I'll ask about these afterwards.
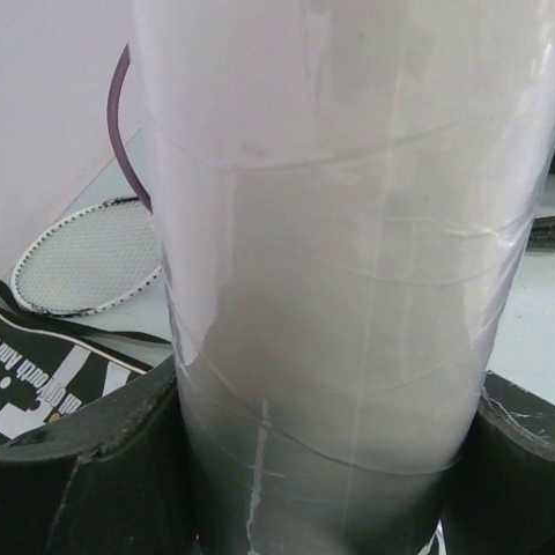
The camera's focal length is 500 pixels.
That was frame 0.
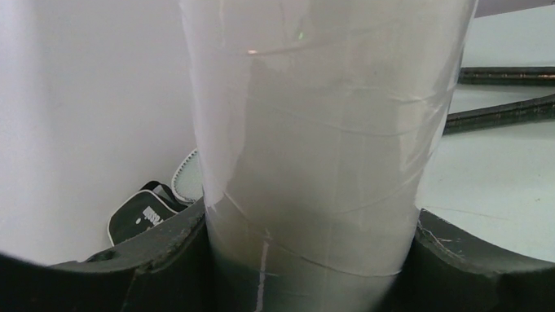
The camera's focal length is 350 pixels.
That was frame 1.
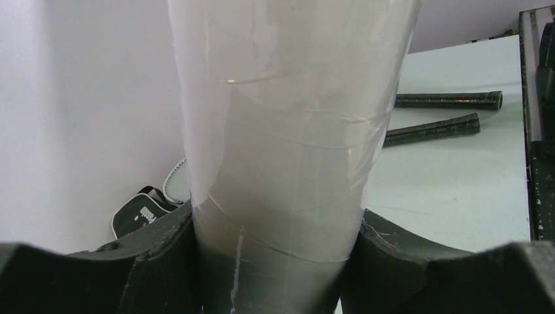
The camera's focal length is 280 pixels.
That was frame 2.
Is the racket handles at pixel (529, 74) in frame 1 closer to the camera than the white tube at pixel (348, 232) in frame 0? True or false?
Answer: False
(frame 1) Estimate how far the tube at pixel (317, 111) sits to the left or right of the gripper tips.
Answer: 3 mm right
